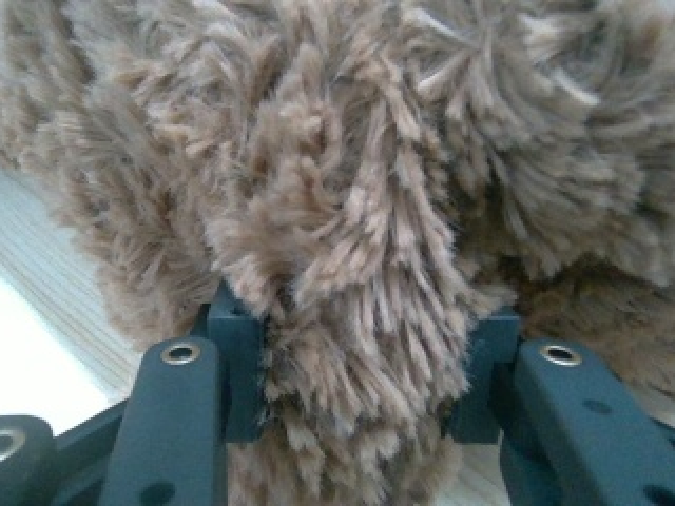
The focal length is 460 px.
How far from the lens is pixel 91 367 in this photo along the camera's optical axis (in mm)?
135

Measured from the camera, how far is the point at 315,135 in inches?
2.71

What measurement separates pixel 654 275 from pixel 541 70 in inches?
1.41

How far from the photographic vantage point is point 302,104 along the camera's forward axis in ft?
0.227

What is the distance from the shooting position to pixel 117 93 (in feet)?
0.271

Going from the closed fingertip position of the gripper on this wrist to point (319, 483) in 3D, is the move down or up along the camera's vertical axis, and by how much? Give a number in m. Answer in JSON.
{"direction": "down", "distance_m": 0.035}

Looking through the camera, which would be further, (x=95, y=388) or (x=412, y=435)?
(x=95, y=388)

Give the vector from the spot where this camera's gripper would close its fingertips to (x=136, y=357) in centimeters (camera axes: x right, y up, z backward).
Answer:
(-6.3, -2.6, -2.6)

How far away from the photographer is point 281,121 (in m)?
0.070

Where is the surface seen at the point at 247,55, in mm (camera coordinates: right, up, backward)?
(-14, 31, -71)

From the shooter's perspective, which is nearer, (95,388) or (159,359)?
(159,359)

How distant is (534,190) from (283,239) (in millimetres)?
38

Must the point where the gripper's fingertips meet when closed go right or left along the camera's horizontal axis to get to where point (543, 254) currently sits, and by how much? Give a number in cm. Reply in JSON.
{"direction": "right", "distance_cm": 3.2}

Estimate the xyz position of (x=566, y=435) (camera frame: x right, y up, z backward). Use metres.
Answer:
(0.027, -0.022, -0.057)

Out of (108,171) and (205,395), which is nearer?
(205,395)

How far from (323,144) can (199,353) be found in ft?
0.122

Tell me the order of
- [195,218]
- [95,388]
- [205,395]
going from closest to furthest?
[205,395] → [195,218] → [95,388]

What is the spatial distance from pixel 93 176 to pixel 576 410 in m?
0.095

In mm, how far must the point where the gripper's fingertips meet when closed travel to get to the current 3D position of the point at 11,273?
130

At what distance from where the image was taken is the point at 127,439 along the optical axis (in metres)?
0.052

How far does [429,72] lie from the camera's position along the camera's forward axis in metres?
0.067

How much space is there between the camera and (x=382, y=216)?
0.069 meters

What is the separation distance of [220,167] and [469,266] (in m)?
0.044

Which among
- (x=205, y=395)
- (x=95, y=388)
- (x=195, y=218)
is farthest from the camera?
(x=95, y=388)

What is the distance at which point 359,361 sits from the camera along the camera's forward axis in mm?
73

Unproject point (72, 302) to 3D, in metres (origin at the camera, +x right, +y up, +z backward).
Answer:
(-0.092, -0.017, -0.152)
